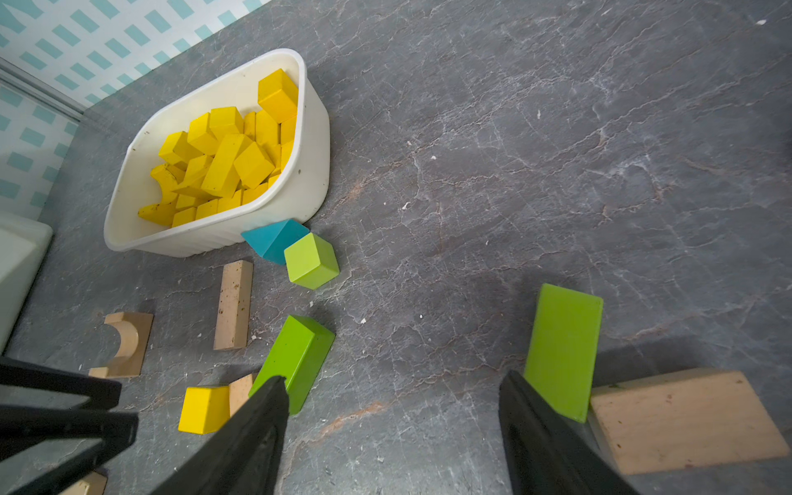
To aim directly at the yellow block at [204, 409], the end effector must shift, in its own camera frame, down.
The picture puts the raw tan plank at [237, 272] at a depth of 26.7 centimeters.
The depth of the green block at [565, 337] is 14.6 centimeters.
Looking through the camera, the yellow block at [204, 409] is about 21.3 centimeters away.
The lateral offset of the yellow block at [204, 409] from the gripper fingertips is 14.3 centimeters to the left.
